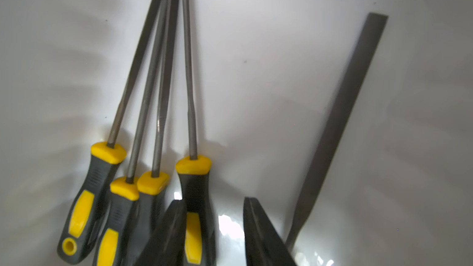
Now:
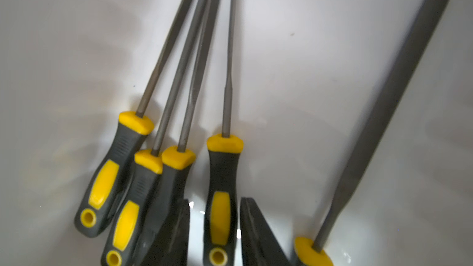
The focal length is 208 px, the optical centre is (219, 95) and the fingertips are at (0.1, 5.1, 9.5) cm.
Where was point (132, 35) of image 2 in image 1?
[98, 72]
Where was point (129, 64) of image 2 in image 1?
[98, 97]
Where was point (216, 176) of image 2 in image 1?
[187, 197]
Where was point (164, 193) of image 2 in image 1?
[142, 218]
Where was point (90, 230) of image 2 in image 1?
[72, 257]
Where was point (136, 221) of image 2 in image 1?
[116, 247]
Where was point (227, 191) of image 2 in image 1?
[197, 211]
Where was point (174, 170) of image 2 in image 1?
[150, 196]
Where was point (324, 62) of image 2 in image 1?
[278, 85]
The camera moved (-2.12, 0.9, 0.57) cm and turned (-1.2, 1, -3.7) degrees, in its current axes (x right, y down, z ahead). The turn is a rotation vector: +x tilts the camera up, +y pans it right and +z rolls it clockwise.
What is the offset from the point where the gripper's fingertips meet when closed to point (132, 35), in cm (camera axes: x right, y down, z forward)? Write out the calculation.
Match in image 1: (98, 72)
Lens distortion: small
Corrected for the turn = (98, 72) rotated by (1.2, -1, 3.7) degrees = (95, 59)
Parallax in x = 95 - 132 = -37 px
Pixels from centre = 95 - 219 = -124 px
Depth = (focal length · move right - pixels from centre · move ahead) / parallax = (208 · (-2.12) - (-124) · 0.57) / (-37) = (-440.96 - (-70.68)) / (-37) = -370.28 / (-37) = 10.0 cm
Right of the camera ≈ -4.2 cm
Down from the camera ≈ -2.7 cm
Offset = (right, down, depth) - fingertips = (-4.2, -2.7, 10.0) - (0.1, 5.1, 9.5) = (-4.3, -7.8, 0.5) cm
Between the fingers? no
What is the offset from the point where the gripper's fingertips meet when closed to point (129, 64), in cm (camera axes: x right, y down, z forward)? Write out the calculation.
Match in image 1: (98, 97)
Lens distortion: small
Corrected for the turn = (98, 97) rotated by (1.2, -1, 3.7) degrees = (93, 85)
Parallax in x = 93 - 129 = -36 px
Pixels from centre = 93 - 219 = -126 px
Depth = (focal length · move right - pixels from centre · move ahead) / parallax = (208 · (-2.12) - (-126) · 0.57) / (-36) = (-440.96 - (-71.82)) / (-36) = -369.14 / (-36) = 10.3 cm
Right of the camera = (x - centre x) · depth / focal length = (129 - 219) · 10.3 / 208 = -4.5 cm
Down from the camera = (y - centre y) · depth / focal length = (64 - 95) · 10.3 / 208 = -1.5 cm
Offset = (right, down, depth) - fingertips = (-4.5, -1.5, 10.3) - (0.1, 5.1, 9.5) = (-4.6, -6.6, 0.8) cm
Between the fingers? no
